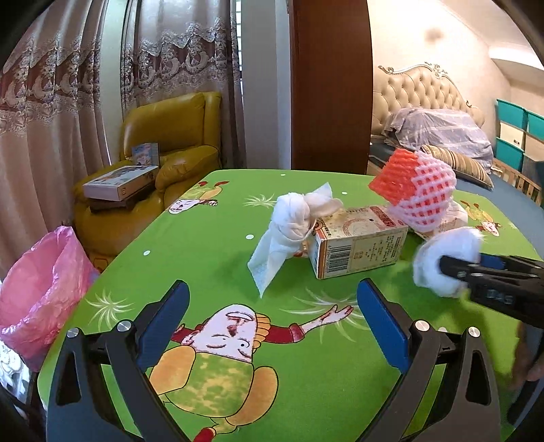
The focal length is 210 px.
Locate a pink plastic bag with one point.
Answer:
(37, 289)

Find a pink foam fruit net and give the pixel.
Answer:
(418, 187)

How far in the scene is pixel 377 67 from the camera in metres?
1.339

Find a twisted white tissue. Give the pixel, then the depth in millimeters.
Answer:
[289, 221], 181 millimeters

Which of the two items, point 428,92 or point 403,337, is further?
point 428,92

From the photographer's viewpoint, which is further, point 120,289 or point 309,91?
point 309,91

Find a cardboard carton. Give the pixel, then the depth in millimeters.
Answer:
(357,241), 181 millimeters

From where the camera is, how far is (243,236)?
27.3 cm

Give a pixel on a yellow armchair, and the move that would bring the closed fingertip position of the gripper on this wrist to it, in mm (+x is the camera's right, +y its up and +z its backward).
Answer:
(170, 143), offset (-719, 600, -1118)

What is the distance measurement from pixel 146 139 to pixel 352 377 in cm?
164.8

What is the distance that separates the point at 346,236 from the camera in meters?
0.179

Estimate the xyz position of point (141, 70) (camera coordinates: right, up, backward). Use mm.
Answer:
(-1150, 1334, -1161)

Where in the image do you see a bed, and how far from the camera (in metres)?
[442, 129], 1.147 metres

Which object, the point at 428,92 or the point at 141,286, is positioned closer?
the point at 141,286

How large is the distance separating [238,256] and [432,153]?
4.541ft

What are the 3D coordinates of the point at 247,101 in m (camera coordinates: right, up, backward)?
(-0.190, 0.856, -1.270)

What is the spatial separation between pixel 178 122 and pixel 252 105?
0.527 meters

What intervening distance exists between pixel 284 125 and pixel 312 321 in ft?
4.638

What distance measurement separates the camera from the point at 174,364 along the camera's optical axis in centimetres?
12.8

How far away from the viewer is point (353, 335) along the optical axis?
0.486 ft

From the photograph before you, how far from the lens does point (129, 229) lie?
2.640 ft

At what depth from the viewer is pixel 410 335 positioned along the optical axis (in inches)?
2.40

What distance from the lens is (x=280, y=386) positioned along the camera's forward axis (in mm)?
118
